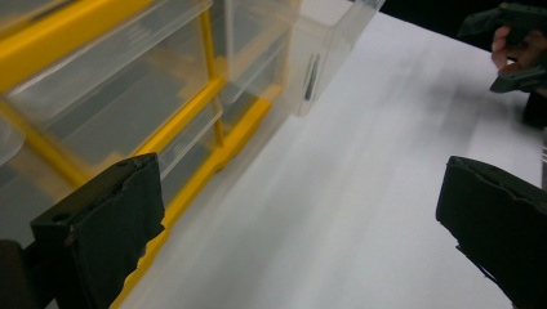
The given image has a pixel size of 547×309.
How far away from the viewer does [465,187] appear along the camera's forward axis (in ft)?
0.26

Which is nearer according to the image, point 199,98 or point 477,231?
point 477,231

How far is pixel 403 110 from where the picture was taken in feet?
1.30

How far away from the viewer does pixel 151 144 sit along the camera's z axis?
0.19m

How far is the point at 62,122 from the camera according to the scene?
13.2 cm

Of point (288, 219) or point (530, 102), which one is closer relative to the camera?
point (288, 219)

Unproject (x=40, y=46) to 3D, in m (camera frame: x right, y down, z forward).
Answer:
(-0.088, -0.041, 0.106)

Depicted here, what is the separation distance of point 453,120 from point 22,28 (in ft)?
1.48

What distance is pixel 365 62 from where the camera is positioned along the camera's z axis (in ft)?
1.47

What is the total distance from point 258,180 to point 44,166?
208 mm

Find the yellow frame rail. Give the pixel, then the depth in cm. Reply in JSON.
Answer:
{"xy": [194, 187], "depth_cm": 28.1}

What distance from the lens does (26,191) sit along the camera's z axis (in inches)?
5.15

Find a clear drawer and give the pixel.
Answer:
[323,58]

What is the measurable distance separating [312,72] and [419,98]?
0.990 ft

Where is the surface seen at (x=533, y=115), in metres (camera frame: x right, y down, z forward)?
(0.372, -0.057, 0.398)

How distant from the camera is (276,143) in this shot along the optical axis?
34.8cm

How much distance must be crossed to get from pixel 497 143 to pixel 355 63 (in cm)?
22.6

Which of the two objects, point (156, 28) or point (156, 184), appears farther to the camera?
point (156, 28)

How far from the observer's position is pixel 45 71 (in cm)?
11.1
